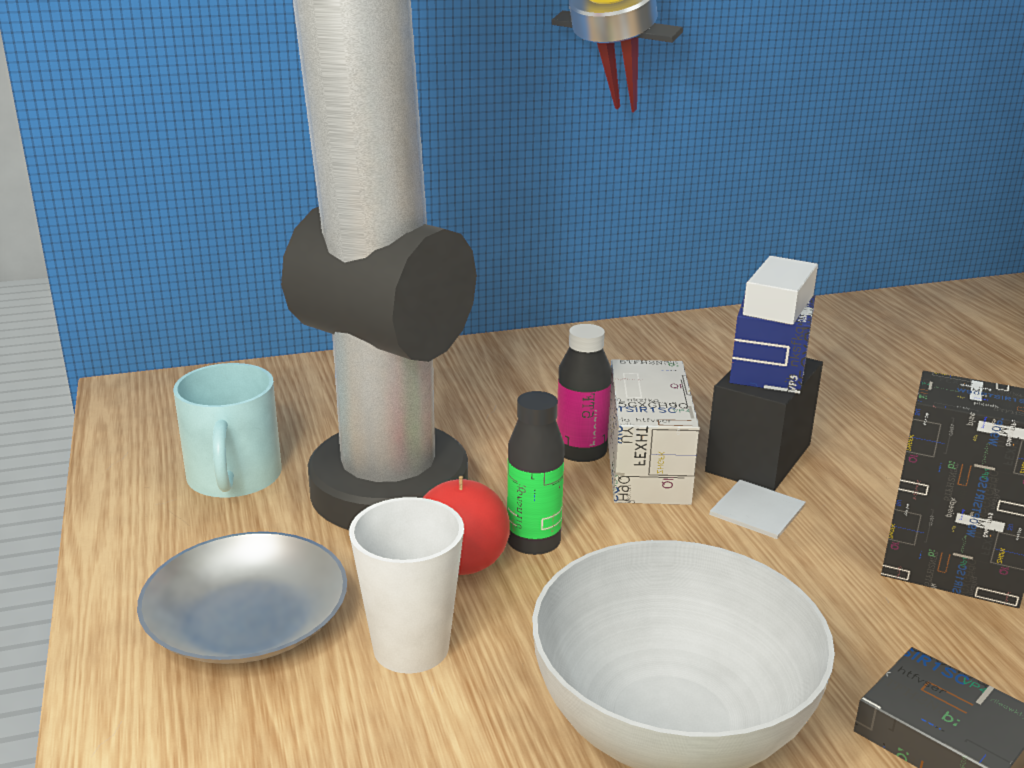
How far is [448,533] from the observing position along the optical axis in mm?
728

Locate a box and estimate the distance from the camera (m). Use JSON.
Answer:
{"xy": [962, 492], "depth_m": 0.773}

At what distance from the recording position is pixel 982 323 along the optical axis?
4.112ft

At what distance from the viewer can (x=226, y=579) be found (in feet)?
2.633

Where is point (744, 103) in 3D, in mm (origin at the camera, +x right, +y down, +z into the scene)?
(251, -302, 1181)

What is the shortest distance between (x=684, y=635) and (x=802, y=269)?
338 millimetres

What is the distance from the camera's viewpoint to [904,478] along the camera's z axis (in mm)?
786

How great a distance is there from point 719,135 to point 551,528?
0.553m

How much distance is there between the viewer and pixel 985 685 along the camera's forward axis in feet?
2.241

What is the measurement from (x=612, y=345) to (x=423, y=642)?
0.545 metres

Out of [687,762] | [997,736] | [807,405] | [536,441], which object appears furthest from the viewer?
[807,405]

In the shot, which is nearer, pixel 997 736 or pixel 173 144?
pixel 997 736

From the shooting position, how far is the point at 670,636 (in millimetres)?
737

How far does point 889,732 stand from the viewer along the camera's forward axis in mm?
664

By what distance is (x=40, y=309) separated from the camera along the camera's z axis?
2.951m

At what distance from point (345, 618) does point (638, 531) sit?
0.245m

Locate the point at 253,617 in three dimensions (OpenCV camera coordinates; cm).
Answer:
(-18.1, 16.4, 76.9)

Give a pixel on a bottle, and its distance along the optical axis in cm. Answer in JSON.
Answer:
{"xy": [584, 395], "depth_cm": 93.9}

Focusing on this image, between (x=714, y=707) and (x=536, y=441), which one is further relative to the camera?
(x=536, y=441)
